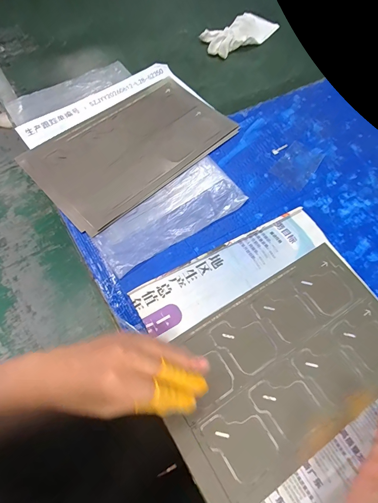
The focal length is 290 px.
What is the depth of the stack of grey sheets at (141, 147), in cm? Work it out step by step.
Edges: (50, 199), (198, 96)
Real span: about 29.1 cm
Span in pixels = sqrt((198 - 50)^2 + (199 - 96)^2) = 180 px
Distance = focal length * real span / span in pixels = 290 * 29.1 / 180 = 46.9 cm
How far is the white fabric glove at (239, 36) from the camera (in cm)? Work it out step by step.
Edges: (207, 53), (277, 23)
Real span: about 16.1 cm
Span in pixels = sqrt((277 - 207)^2 + (53 - 23)^2) = 76 px
Distance = focal length * real span / span in pixels = 290 * 16.1 / 76 = 61.4 cm
